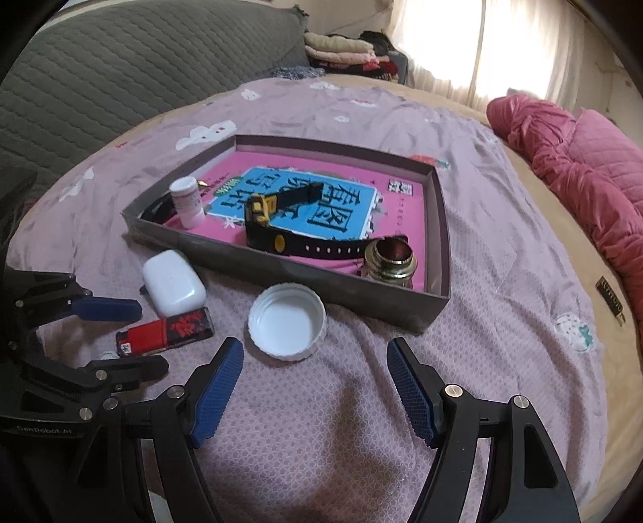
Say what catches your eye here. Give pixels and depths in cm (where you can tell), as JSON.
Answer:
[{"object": "small dark bar", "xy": [609, 301]}, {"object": "black-and-yellow watch", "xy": [274, 233], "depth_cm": 16.9}, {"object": "white bottle", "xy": [186, 202], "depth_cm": 19.4}, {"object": "pink quilt", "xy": [582, 168]}, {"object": "white cap", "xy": [287, 319], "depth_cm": 16.2}, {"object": "red-and-black lighter", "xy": [164, 329], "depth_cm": 14.9}]

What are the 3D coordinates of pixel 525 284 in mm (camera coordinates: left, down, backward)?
(-221, 9, -195)

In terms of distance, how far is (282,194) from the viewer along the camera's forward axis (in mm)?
214

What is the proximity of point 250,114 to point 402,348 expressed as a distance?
60.0cm

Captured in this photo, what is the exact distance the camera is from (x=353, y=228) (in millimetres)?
222

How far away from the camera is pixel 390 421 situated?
125 millimetres

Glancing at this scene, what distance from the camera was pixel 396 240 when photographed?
16.1 centimetres

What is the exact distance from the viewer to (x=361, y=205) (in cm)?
24.9

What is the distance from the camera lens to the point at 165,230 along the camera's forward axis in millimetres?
175

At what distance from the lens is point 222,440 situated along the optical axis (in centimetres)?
11.2

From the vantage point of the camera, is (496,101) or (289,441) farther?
(496,101)

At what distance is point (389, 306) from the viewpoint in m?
0.15

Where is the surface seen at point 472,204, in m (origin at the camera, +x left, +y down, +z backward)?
(-0.210, -0.097, -0.279)

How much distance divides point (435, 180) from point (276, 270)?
0.22 m

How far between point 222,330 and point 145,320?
70mm

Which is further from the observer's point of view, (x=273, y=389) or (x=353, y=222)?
(x=353, y=222)

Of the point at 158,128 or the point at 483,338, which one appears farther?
the point at 158,128

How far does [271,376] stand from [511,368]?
0.575ft
